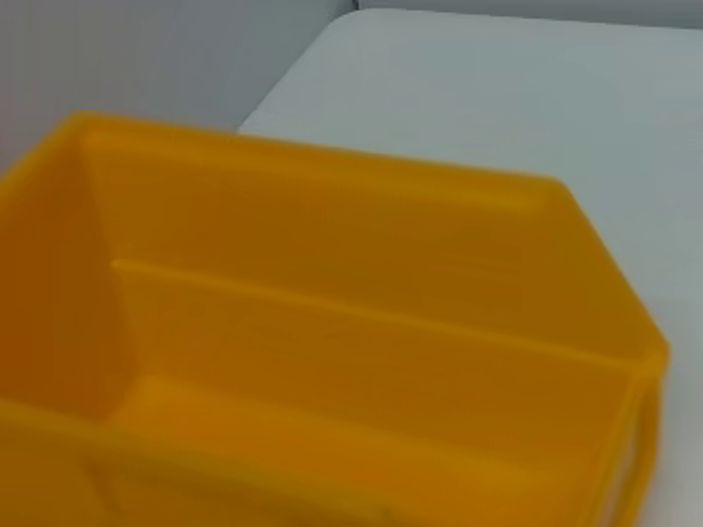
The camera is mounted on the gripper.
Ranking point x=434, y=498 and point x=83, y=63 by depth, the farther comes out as point x=83, y=63.
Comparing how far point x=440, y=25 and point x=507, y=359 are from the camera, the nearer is point x=507, y=359.
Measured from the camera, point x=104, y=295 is 18.5 inches away.
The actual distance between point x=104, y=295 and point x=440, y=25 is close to 13.1 inches.
